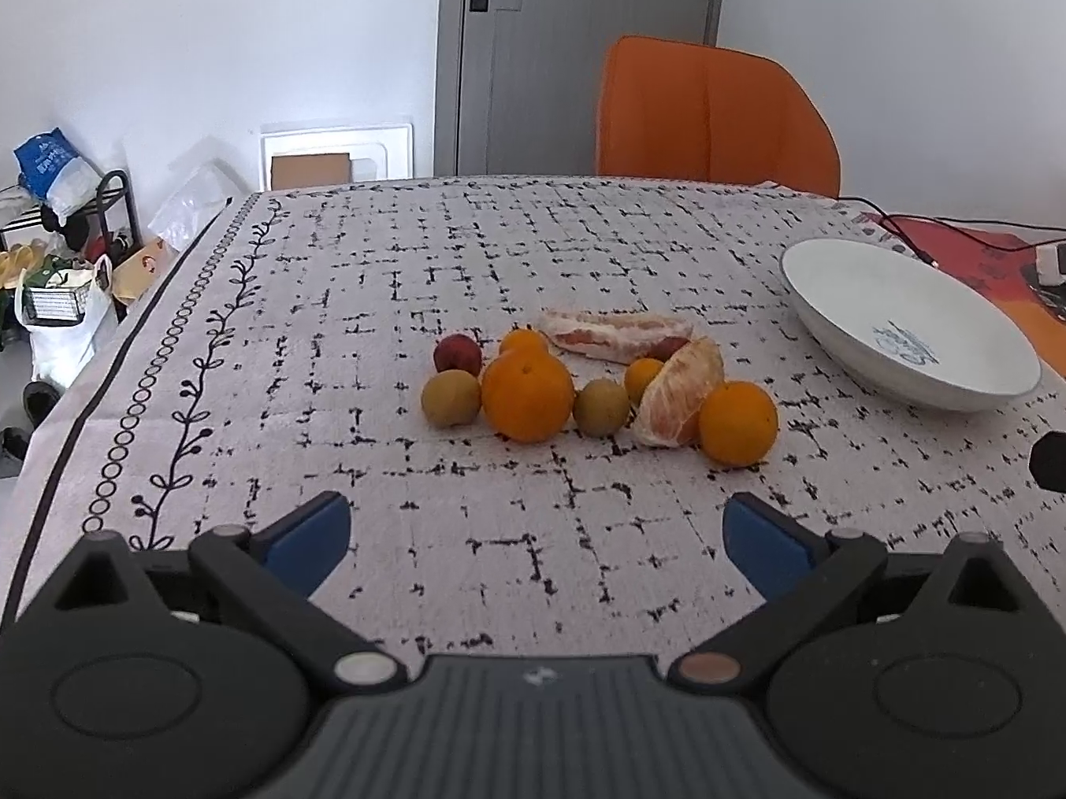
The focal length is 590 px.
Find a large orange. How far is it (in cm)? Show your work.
Location: (528, 396)
Endpoints: (493, 361), (562, 430)
Span in pixels = √((562 − 493)² + (430 − 361)²) = 98 px
True span ≈ 4.2 cm
Depth = focal length × true span / span in pixels = 590 × 4.2 / 98 = 25.3 cm
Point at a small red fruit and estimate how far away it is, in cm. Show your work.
Location: (458, 354)
Endpoints: (434, 351), (482, 356)
Span in pixels = √((482 − 434)² + (356 − 351)²) = 48 px
True span ≈ 2.4 cm
Depth = focal length × true span / span in pixels = 590 × 2.4 / 48 = 29.5 cm
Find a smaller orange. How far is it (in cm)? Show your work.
Location: (737, 423)
Endpoints: (737, 381), (737, 468)
Span in pixels = 468 − 381 = 87 px
True span ≈ 3.8 cm
Depth = focal length × true span / span in pixels = 590 × 3.8 / 87 = 25.8 cm
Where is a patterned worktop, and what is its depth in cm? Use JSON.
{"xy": [623, 541], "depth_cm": 21.4}
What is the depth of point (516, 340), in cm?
29.3
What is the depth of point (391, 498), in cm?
22.2
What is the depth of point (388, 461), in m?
0.239
